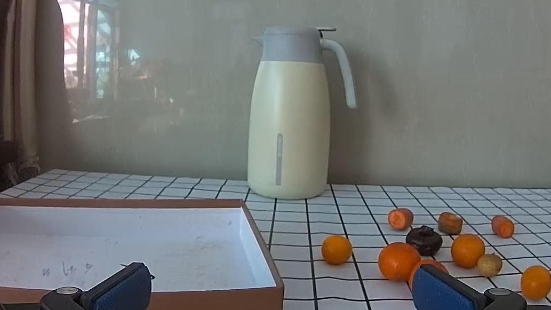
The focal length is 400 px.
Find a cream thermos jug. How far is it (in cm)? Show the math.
Position in the image: (290, 104)
Edge pixels: (298, 199), (307, 27)
Size in pixels = sqrt((307 - 298)**2 + (199 - 27)**2) = 172 px
Actual size ~ 26.9 cm
Distance = focal length * actual size / size in pixels = 400 * 26.9 / 172 = 62.6 cm
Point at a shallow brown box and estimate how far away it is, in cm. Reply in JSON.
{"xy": [3, 251], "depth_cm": 36.5}
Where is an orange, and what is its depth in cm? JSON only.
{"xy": [468, 246], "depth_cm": 39.8}
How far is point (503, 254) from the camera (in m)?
0.432
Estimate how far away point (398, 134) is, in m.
0.749
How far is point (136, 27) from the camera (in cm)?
72.2
